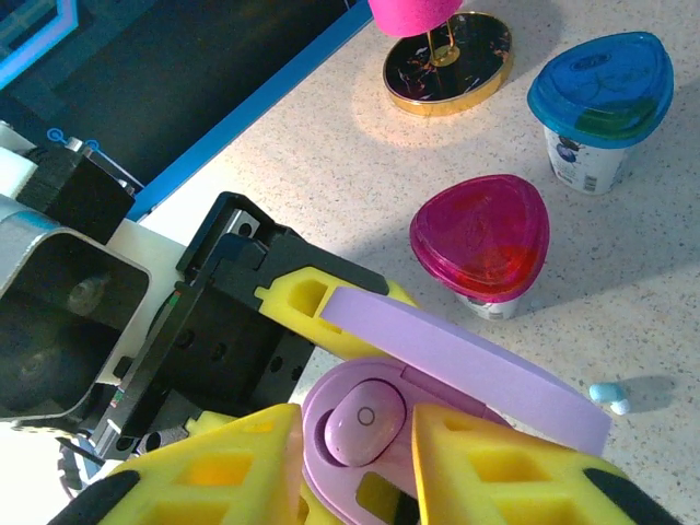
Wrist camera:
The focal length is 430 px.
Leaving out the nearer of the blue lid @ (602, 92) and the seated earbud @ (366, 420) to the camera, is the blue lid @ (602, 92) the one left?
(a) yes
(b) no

a

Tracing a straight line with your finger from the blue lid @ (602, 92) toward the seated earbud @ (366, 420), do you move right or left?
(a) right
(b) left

b

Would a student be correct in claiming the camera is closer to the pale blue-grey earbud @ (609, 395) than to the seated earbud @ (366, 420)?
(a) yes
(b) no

b

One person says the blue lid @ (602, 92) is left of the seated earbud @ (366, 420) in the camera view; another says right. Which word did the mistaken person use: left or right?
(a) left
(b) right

a

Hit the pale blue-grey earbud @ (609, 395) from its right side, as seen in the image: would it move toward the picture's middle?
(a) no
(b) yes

b

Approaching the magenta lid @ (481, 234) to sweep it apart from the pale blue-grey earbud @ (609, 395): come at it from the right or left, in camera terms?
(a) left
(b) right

b

